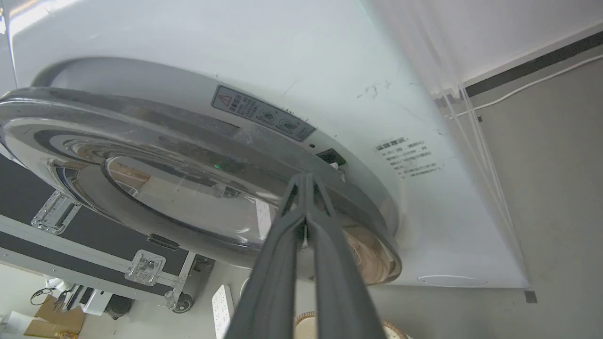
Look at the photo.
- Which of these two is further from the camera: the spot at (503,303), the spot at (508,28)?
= spot at (508,28)
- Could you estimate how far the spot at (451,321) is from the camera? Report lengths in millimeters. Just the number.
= 456
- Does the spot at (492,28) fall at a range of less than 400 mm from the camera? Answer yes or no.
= No.
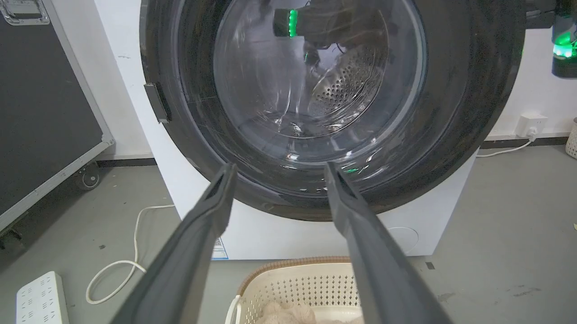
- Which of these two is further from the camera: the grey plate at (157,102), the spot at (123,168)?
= spot at (123,168)
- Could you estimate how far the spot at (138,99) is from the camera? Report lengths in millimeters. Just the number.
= 355
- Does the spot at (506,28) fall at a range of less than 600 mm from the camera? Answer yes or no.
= Yes.
